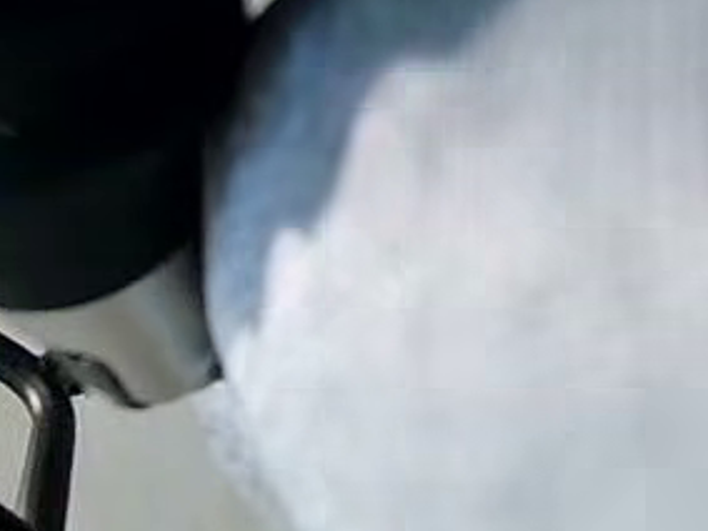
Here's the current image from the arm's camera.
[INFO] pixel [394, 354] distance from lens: 7 centimeters
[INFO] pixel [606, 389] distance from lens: 6 centimeters
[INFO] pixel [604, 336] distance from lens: 6 centimeters
